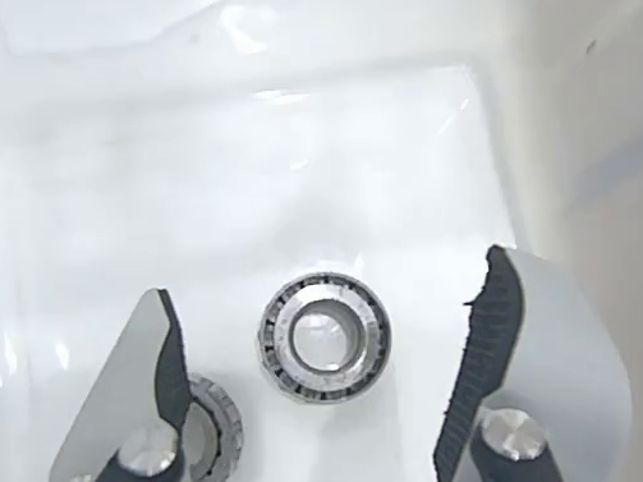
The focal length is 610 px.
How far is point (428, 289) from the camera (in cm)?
19.6
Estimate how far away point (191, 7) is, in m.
0.15
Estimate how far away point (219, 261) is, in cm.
19.3
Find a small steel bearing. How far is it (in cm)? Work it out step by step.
Location: (325, 340)
Edge pixels: (267, 370), (382, 308)
Size in pixels = √((382 − 267)² + (370 − 308)²) = 131 px
Physical size ≈ 3.7 cm
Distance = focal length × physical size / size in pixels = 610 × 3.7 / 131 = 17.2 cm
